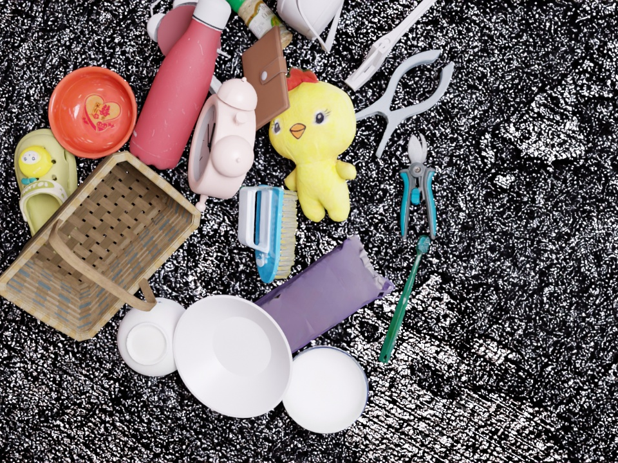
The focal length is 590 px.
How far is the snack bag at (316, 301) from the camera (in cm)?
82.3
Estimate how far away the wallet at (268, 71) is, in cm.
80.3
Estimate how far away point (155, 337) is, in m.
0.816
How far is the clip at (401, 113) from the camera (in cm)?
82.0
